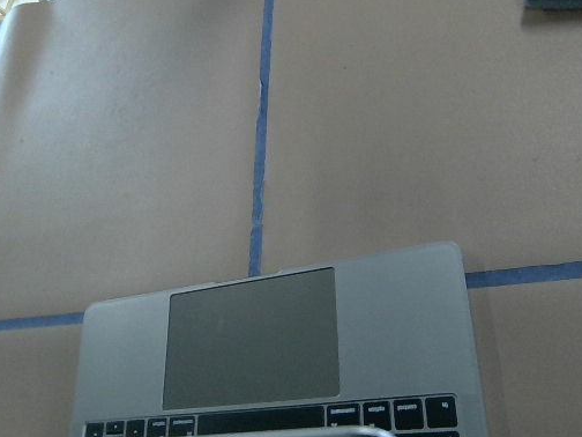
The spot at pixel (65, 394) further away than the spot at pixel (498, 234)? Answer yes or no. Yes
What distance separates the spot at pixel (479, 183) from the camera, in metres? 0.347 m
closer to camera: the spot at pixel (213, 223) or the spot at pixel (126, 96)? The spot at pixel (213, 223)
